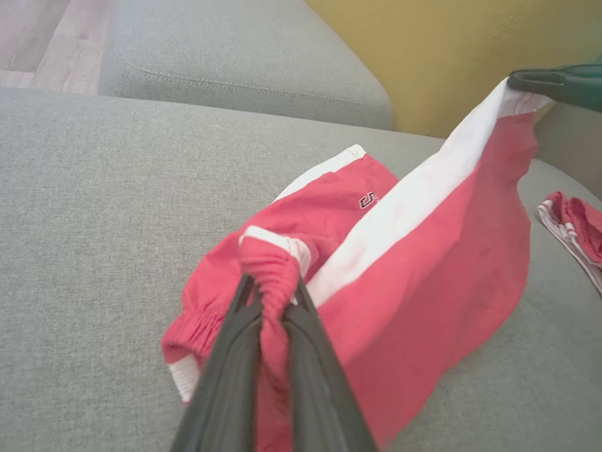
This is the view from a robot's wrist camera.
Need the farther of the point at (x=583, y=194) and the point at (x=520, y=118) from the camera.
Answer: The point at (x=583, y=194).
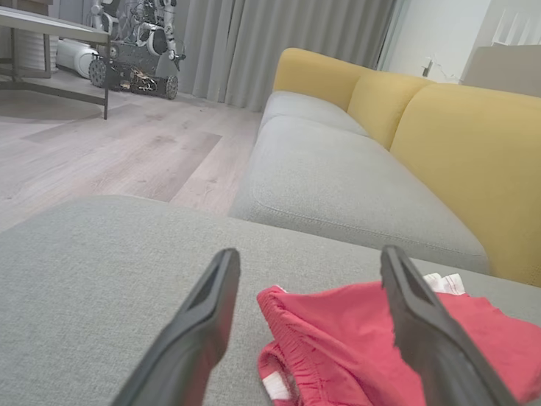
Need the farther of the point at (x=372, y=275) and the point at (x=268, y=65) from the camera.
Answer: The point at (x=268, y=65).
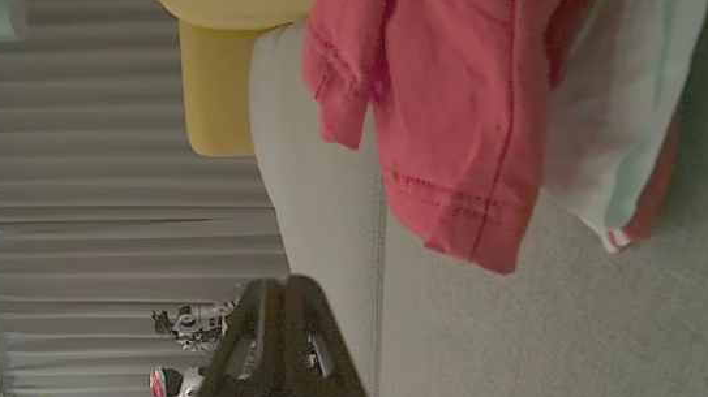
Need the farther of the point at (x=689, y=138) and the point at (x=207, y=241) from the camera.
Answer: The point at (x=207, y=241).
